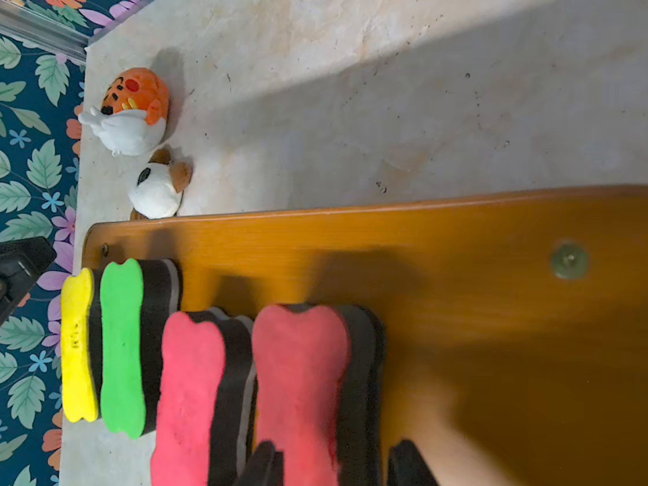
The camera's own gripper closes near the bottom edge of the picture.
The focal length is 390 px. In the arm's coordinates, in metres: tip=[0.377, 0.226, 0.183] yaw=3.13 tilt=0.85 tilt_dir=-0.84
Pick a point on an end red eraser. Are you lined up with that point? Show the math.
End red eraser: pixel (299, 382)
Going straight down, the gripper lands at: (348, 448)
Offset right in the image ≈ -0.013 m
Offset up in the image ≈ 0.015 m
Image right, in the arm's axes = (cos(yaw), sin(yaw)) = (cos(3.13), sin(3.13)) = (-1.000, 0.012)
Image up, in the arm's axes = (-sin(yaw), cos(yaw)) = (-0.012, -1.000)
Move = offset right × image right + offset up × image up = -0.013 × (-1.000, 0.012) + 0.015 × (-0.012, -1.000) = (0.013, -0.015) m
New position = tip + move = (0.377, 0.226) + (0.013, -0.015) = (0.390, 0.211) m
Length of the move = √(0.013² + (-0.015)²) = 0.01985 m
Lined up (within 0.02 m)? 0.01985 < 0.02, so yes
